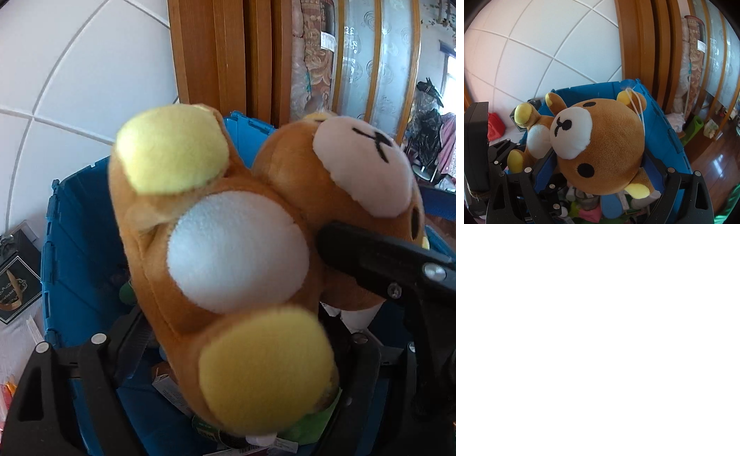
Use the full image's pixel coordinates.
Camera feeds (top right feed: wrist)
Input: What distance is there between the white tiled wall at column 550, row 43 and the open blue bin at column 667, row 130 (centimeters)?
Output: Straight line: 72.8 cm.
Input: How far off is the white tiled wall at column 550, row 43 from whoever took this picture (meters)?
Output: Depth: 0.487 m.
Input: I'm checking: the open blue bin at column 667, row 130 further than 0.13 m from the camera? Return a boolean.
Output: true
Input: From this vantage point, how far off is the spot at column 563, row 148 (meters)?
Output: The spot at column 563, row 148 sits about 0.084 m away.
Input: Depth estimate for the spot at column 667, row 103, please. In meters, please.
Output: Close to 0.783 m.
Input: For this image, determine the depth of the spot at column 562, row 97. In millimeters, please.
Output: I'd say 481 mm.
